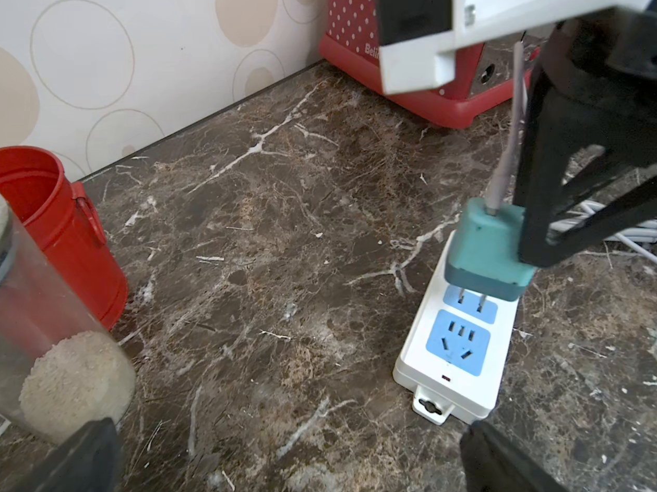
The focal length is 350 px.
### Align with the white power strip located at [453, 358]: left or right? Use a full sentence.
For alignment with the white power strip located at [453, 358], the direction of travel is right.

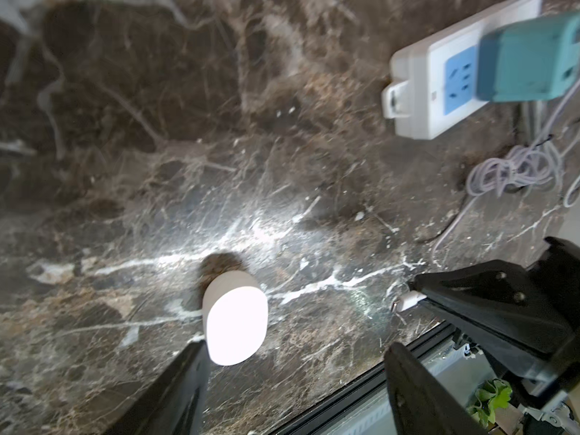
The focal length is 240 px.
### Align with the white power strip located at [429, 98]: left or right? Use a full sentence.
For alignment with the white power strip located at [429, 98], the direction of travel is right.

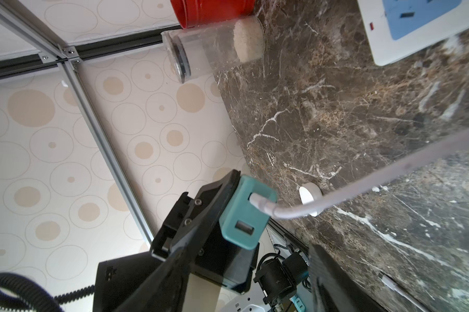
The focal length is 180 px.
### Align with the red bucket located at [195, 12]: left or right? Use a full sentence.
For alignment with the red bucket located at [195, 12], the direction of travel is left.

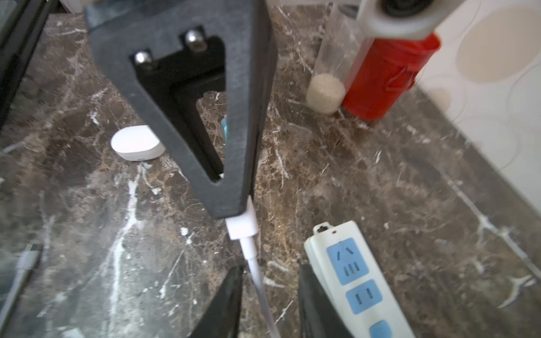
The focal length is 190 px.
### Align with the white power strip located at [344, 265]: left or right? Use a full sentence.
For alignment with the white power strip located at [344, 265], the direction of travel is right.

